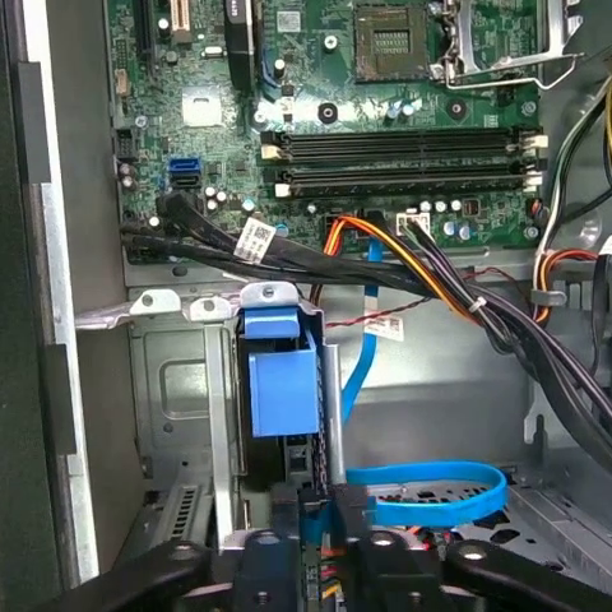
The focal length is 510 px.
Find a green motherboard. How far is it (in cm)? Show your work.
Location: (338, 66)
Edges: (114, 123), (538, 123)
Size in the image = 538 - 114 = 424 px
True size: about 24.4 cm
Distance = focal length * true size / size in the image = 510 * 24.4 / 424 = 29.3 cm
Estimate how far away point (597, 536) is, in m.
0.254
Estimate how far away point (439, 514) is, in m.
0.158
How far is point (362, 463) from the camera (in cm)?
32.5
